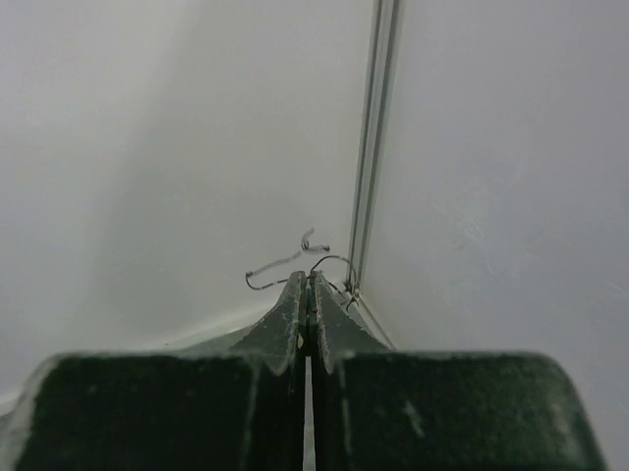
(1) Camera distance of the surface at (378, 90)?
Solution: 55.3 cm.
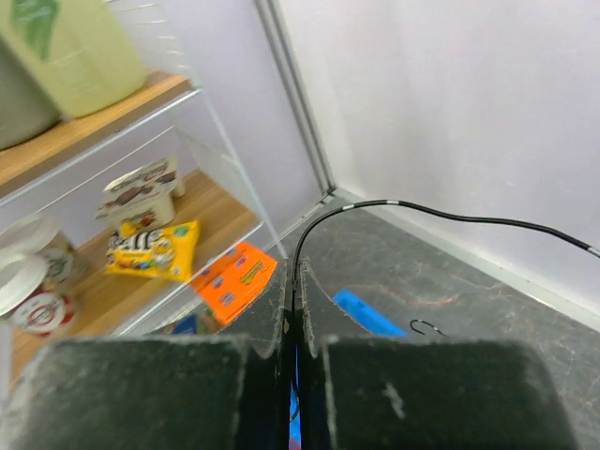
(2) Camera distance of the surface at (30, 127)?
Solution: 32.6 cm.
